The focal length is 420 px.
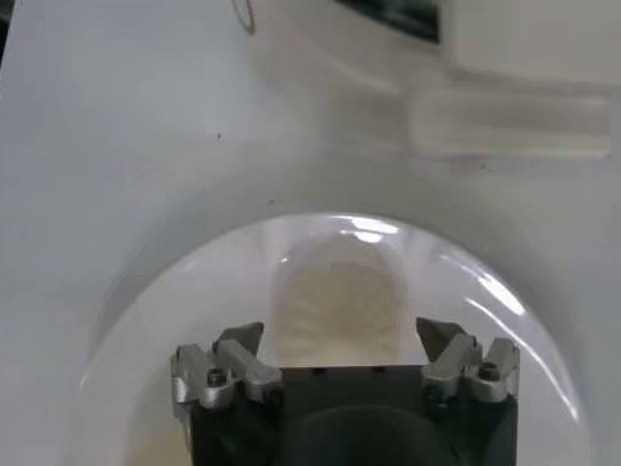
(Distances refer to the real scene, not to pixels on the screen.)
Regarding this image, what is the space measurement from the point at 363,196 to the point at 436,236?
0.058m

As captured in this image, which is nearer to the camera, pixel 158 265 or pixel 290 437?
pixel 290 437

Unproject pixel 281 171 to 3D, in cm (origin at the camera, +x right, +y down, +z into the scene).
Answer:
(-2.0, -4.3, 29.4)

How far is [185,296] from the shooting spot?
0.259 metres

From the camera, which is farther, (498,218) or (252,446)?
(498,218)

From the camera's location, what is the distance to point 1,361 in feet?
0.901

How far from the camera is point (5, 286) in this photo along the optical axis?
283 mm

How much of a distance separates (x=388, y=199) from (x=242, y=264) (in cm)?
10.9

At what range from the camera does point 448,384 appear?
0.144 m

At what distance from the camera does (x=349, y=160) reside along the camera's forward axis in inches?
11.60

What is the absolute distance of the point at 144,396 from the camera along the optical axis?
0.256 meters

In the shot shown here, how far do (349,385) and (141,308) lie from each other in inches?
6.14

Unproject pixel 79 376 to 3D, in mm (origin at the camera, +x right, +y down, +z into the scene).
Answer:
(-149, 93, 273)

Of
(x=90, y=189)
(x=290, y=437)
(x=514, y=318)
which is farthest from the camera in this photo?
(x=90, y=189)

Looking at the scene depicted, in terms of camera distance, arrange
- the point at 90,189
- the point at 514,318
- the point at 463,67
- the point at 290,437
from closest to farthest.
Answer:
1. the point at 463,67
2. the point at 290,437
3. the point at 514,318
4. the point at 90,189

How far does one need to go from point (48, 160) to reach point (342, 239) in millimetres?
211

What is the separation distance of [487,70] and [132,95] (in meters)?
0.272

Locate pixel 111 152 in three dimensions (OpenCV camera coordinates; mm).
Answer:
(-138, -56, 297)

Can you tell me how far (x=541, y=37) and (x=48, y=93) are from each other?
32.2 centimetres

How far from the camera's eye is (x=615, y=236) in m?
0.282

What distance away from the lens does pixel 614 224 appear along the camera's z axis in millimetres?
284

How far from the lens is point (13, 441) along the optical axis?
10.48 inches
